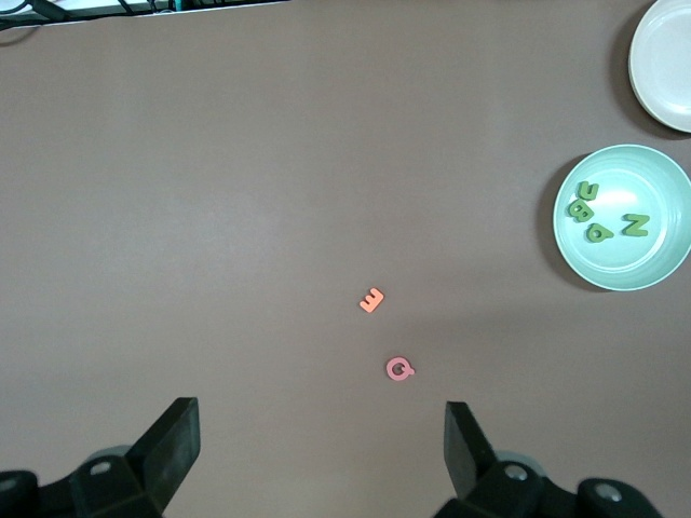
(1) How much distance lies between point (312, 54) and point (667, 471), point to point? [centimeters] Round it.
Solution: 78 cm.
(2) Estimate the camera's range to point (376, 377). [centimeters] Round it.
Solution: 60 cm.
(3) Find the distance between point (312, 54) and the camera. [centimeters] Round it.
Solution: 58 cm.
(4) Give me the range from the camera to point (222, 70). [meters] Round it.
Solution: 0.58 m.
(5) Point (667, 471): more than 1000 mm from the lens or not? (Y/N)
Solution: N.
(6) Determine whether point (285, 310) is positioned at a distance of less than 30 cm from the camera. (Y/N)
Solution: N.
